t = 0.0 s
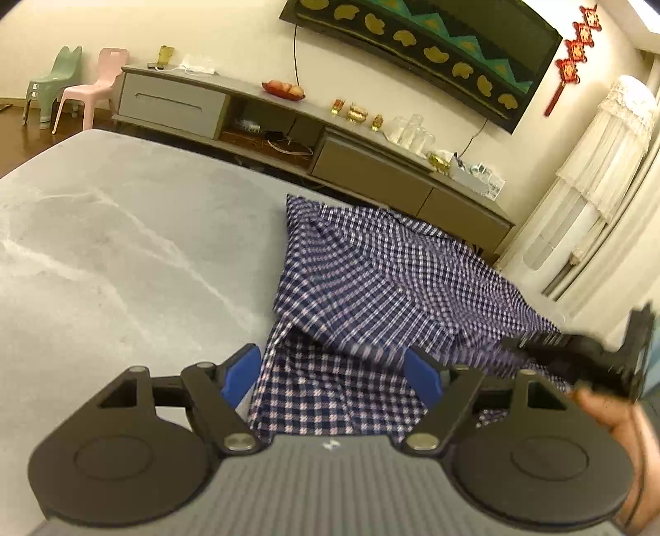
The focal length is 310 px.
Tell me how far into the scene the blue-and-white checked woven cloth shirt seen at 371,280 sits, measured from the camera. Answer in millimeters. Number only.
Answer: 384
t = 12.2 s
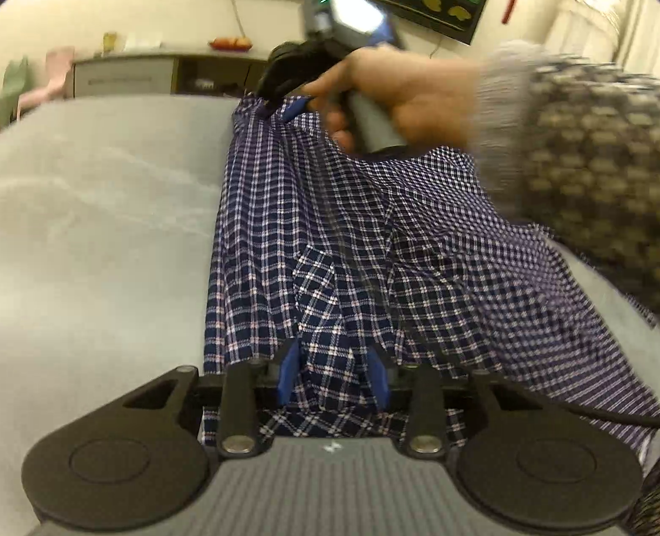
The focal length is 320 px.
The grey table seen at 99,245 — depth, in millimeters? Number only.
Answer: 198
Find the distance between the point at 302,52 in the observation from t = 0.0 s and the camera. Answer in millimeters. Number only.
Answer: 1270
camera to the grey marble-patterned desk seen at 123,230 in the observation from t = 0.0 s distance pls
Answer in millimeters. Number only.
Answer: 288
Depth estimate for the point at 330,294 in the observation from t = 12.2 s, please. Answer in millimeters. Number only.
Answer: 203
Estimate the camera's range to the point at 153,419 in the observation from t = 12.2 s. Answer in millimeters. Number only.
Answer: 63
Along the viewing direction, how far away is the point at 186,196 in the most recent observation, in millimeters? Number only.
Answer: 269
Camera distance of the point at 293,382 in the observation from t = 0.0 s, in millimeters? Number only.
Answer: 243
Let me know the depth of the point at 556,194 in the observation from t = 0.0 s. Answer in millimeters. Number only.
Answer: 1481
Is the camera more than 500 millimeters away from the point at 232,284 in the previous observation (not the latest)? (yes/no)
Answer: no
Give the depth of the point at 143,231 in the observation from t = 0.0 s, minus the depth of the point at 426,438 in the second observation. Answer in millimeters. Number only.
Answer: 241
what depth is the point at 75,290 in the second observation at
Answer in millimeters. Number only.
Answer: 165
